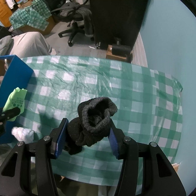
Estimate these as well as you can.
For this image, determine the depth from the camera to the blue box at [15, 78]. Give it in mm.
The blue box at [15, 78] appears at a camera distance of 202 mm.

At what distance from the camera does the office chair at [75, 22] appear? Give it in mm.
The range from the camera to the office chair at [75, 22] is 996 mm.

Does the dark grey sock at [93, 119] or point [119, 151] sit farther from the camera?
Of the dark grey sock at [93, 119] and point [119, 151], the more remote from the camera is the dark grey sock at [93, 119].

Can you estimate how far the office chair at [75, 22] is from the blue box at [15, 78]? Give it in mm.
The blue box at [15, 78] and the office chair at [75, 22] are 1304 mm apart.

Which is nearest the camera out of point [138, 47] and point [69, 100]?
Between point [69, 100] and point [138, 47], the nearer to the camera turns out to be point [69, 100].

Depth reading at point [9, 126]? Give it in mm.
From the lens, point [9, 126] is about 203 mm away.

